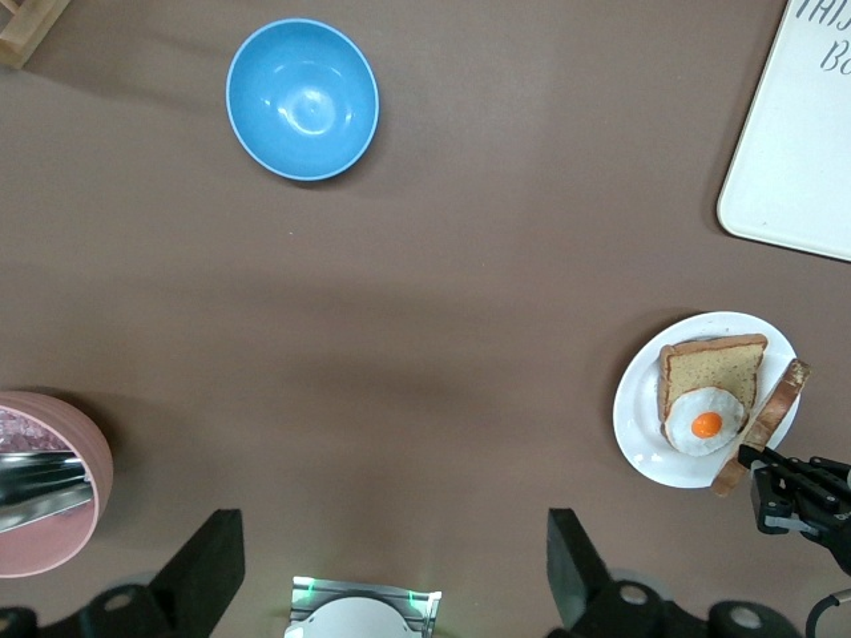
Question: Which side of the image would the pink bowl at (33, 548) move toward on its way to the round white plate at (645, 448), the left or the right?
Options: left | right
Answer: right

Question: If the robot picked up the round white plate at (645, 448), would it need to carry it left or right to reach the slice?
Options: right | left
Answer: right

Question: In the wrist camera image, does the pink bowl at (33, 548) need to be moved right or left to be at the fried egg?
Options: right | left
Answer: right

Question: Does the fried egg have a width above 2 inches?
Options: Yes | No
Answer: Yes

